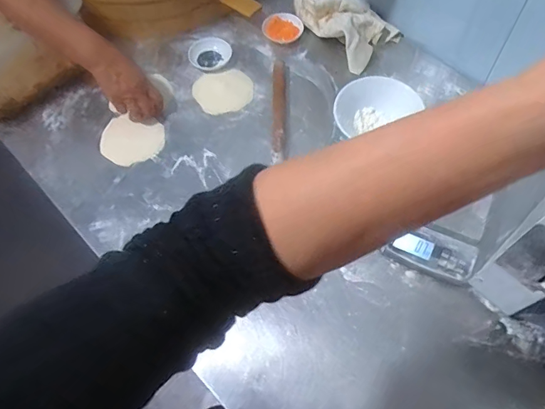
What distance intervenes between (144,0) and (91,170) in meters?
0.425

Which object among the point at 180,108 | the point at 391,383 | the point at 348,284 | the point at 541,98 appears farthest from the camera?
the point at 180,108

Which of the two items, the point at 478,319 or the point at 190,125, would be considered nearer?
the point at 478,319

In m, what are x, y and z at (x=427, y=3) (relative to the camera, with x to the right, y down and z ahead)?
(0.366, -0.470, 0.961)

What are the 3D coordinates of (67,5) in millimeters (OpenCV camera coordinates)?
(-429, -422, 959)

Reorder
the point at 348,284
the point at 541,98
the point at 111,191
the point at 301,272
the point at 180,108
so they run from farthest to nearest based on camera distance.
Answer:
the point at 180,108
the point at 111,191
the point at 348,284
the point at 301,272
the point at 541,98

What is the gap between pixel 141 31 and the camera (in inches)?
41.18

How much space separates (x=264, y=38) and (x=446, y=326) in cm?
76.9

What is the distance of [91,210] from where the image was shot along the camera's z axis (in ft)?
2.821

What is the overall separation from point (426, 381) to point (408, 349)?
5.3cm

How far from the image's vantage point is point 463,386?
2.032 ft

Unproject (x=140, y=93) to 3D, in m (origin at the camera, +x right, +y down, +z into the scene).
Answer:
(-0.257, -0.220, 0.881)

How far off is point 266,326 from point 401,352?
22.0 cm

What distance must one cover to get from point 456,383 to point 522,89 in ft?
1.919

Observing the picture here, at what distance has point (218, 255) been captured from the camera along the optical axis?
0.260 meters

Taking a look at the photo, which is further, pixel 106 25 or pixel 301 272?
pixel 106 25

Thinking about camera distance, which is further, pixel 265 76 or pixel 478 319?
pixel 265 76

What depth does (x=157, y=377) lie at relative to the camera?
0.261m

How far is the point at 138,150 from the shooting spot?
2.911 feet

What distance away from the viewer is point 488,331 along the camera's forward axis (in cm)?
65.8

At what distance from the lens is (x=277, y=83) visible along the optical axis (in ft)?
3.119

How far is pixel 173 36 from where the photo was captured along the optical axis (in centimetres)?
107.7

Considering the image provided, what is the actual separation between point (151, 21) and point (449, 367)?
3.190 ft
